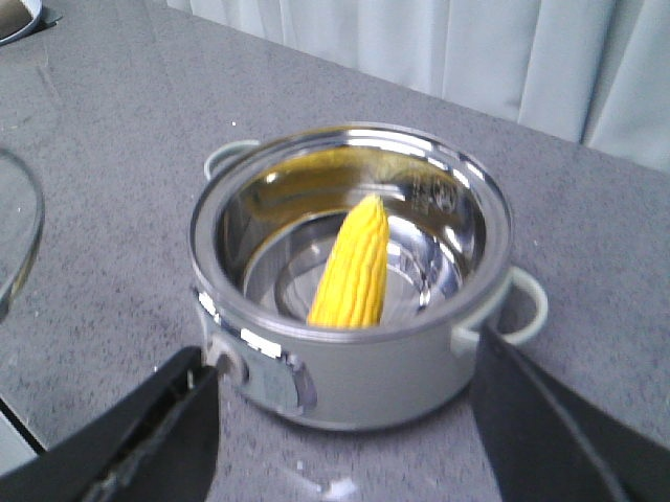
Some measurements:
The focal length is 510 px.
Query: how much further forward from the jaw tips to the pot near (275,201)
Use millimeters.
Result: 347 millimeters
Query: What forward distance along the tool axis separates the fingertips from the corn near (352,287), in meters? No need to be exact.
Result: 0.25 meters
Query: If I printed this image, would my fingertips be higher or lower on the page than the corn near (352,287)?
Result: lower
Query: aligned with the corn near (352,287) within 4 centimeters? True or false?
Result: false
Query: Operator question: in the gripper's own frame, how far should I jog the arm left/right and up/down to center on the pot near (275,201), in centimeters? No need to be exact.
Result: left by 6 centimeters, down by 6 centimeters
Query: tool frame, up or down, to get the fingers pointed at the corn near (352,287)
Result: down
